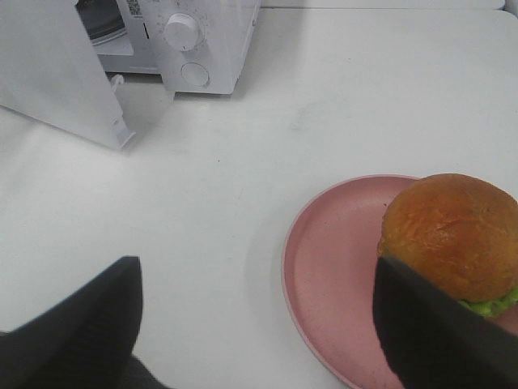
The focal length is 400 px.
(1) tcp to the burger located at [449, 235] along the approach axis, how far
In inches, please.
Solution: 5.8
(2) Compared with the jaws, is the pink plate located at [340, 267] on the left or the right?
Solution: right
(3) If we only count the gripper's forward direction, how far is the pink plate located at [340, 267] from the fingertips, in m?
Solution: 0.217
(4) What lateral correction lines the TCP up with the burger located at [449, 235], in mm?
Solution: 136 right
